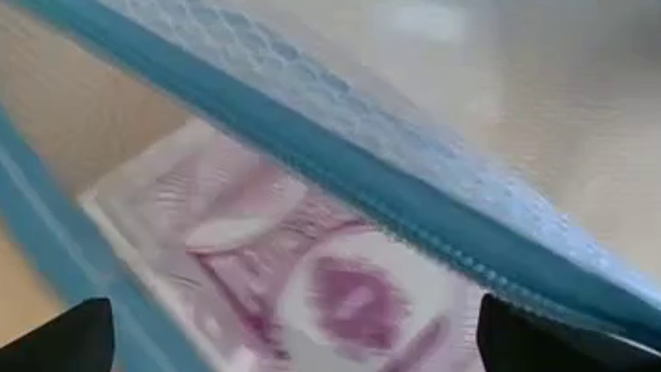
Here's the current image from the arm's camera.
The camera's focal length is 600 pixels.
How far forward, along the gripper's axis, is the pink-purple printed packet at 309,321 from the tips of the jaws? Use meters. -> Approx. 0.03 meters
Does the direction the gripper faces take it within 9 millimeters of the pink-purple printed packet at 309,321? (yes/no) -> No
